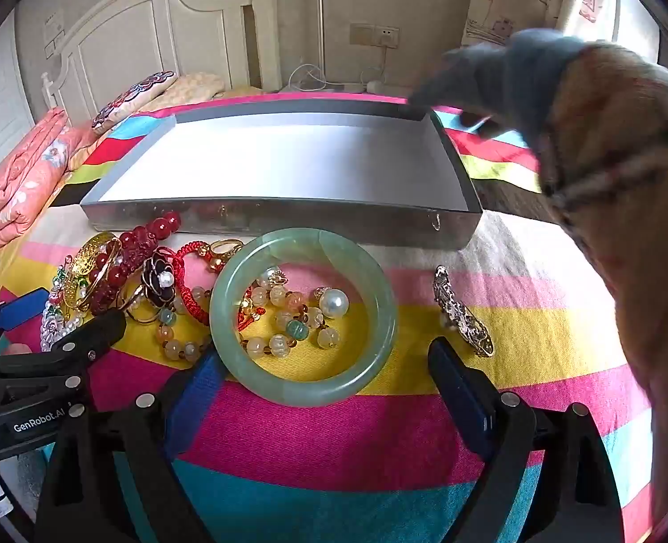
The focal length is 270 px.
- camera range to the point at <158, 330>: 120 millimetres
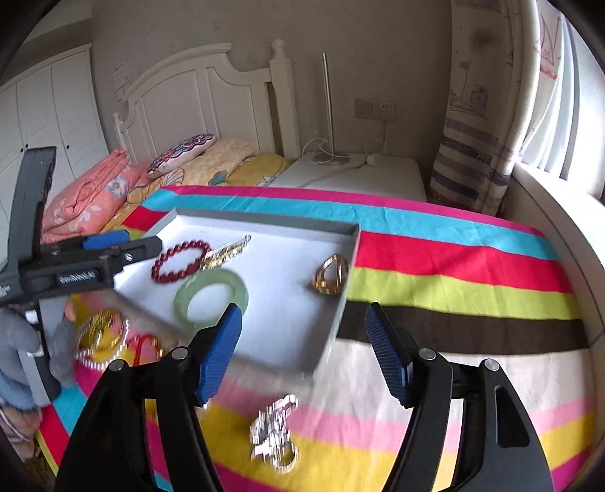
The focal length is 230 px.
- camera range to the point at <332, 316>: 195 millimetres
